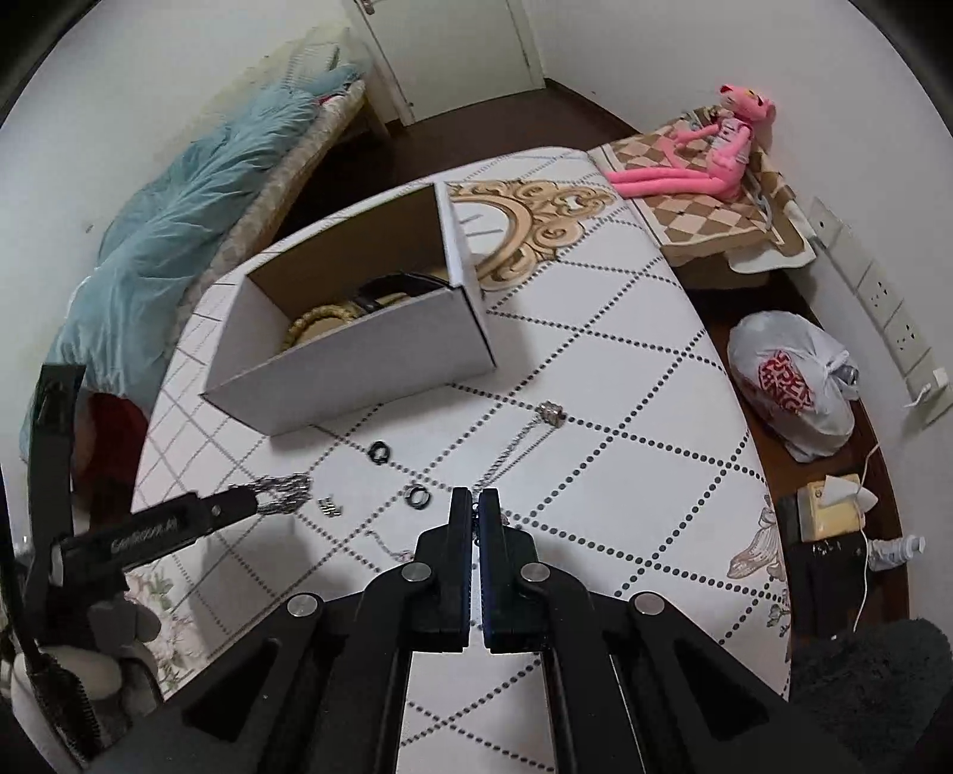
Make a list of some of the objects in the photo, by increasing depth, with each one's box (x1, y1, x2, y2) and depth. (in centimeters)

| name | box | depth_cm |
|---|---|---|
| white cardboard box | [203, 183, 496, 435] | 18.6 |
| silver chain necklace | [472, 401, 566, 505] | 18.7 |
| black ring | [367, 441, 391, 465] | 21.5 |
| silver chain necklace | [247, 473, 312, 515] | 22.1 |
| gold beaded bracelet | [281, 304, 361, 352] | 27.7 |

